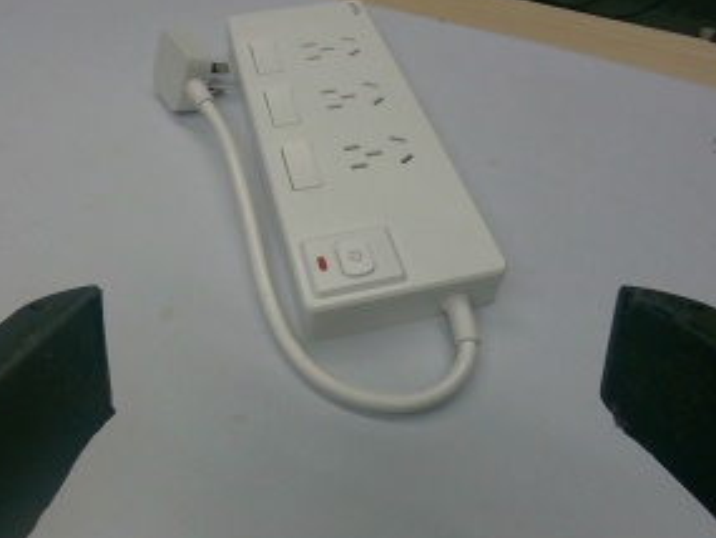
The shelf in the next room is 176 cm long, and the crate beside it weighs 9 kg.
- What distance is the power strip at (x=355, y=162) from the camera at in cm? Reply in plain English.
- The depth is 25.6 cm.
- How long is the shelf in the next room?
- 176 cm
- I'm trying to figure out if the spot at (x=139, y=494) or the spot at (x=305, y=46) is closer to the camera. Which? Reply in plain English.
- The spot at (x=139, y=494) is closer.
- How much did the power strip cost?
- I can't tell its price from the photo.
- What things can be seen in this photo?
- A white power strip with its cord and plug on a pale surface, a light wood-coloured edge behind it, and two dark gripper fingers.
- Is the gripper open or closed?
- The gripper is open, with a wide gap between its two dark fingers.
- What is the Euclidean distance between the power strip at (x=355, y=162) and the plug at (x=182, y=71) in cm? Reply in plain English.
- Close to 11.2 cm.
